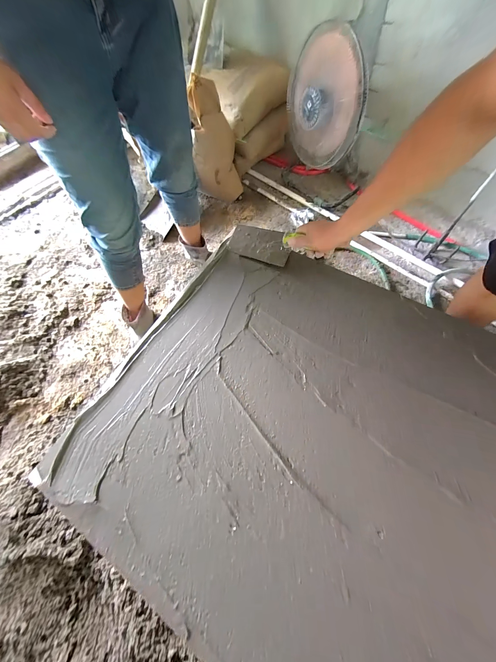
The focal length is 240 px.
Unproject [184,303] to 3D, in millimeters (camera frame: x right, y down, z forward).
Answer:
(-159, -73, 620)

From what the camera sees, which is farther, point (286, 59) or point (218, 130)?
point (286, 59)

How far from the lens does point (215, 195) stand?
4.021ft

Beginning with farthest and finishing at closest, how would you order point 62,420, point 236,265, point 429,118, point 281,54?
1. point 281,54
2. point 62,420
3. point 236,265
4. point 429,118

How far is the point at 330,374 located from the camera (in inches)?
21.18

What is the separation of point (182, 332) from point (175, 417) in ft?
0.622

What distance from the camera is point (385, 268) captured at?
3.282 ft

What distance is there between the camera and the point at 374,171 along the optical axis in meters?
1.251

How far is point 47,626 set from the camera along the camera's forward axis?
685 mm

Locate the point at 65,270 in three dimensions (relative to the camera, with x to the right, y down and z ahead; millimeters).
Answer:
(-855, -296, 1167)

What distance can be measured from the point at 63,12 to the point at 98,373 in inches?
36.86

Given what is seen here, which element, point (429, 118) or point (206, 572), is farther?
point (206, 572)

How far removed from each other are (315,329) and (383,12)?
119.5 cm

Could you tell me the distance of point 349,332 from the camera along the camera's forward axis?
0.578 metres

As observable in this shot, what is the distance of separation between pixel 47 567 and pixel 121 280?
784mm

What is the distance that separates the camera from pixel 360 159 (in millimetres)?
1235

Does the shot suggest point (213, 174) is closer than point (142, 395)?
No

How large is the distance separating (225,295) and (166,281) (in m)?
0.595

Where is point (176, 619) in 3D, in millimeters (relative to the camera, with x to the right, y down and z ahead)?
(-110, 450, 419)

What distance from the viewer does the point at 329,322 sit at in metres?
0.591

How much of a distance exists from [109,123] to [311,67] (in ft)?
2.761

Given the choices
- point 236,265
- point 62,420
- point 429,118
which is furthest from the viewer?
point 62,420

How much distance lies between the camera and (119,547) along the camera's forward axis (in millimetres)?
460
